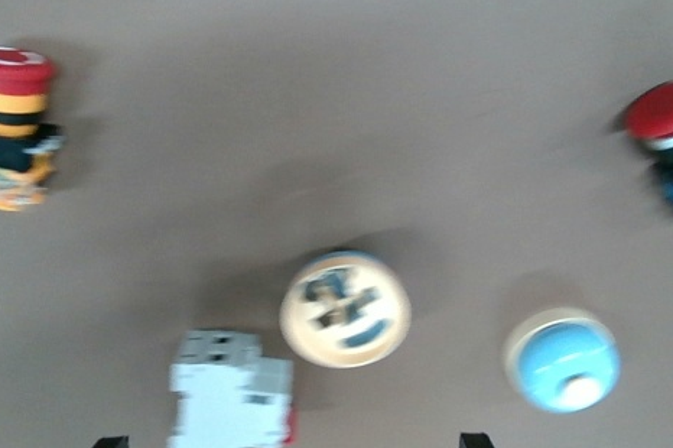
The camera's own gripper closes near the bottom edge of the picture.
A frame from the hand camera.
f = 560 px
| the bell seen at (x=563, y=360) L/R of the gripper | right |
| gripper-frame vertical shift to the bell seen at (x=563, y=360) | 3 cm down |
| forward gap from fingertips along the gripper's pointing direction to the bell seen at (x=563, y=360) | 16 cm |
